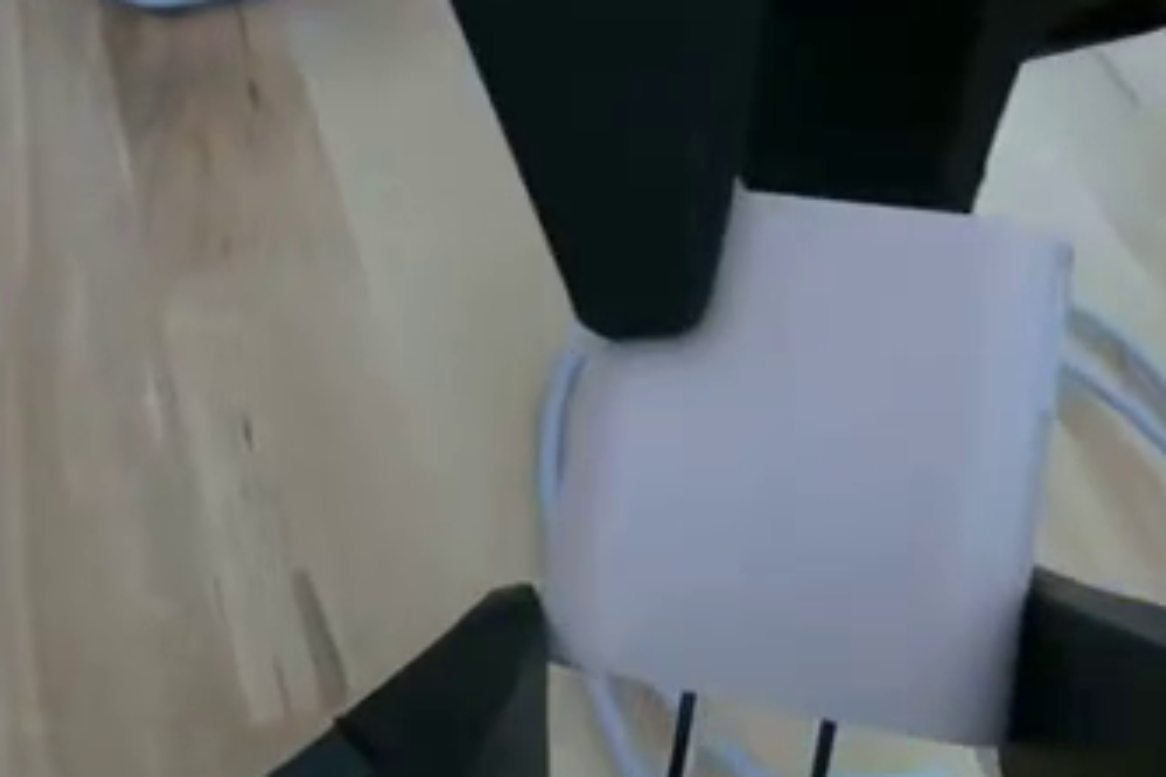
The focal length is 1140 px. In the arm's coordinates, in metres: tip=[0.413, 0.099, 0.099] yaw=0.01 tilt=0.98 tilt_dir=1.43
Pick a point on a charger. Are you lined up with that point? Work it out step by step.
Charger: pixel (810, 460)
Spot straight below the gripper: (733, 622)
Error right in the picture ~ 0.002 m
Error up in the picture ~ 0.007 m
Picture right, in the arm's axes = (cos(yaw), sin(yaw)) = (cos(0.01), sin(0.01)) = (1.000, 0.010)
Picture up, in the arm's axes = (-sin(yaw), cos(yaw)) = (-0.010, 1.000)
Move = error right * picture right + error up * picture up = 0.002 * (1.000, 0.010) + 0.007 * (-0.010, 1.000) = (0.002, 0.007) m
Goal = tip + move = (0.413, 0.099) + (0.002, 0.007) = (0.415, 0.106) m
Distance to move = sqrt(0.002**2 + 0.007**2) = 0.007 m
Lined up (within 0.02 m)? 0.007 < 0.02, so yes
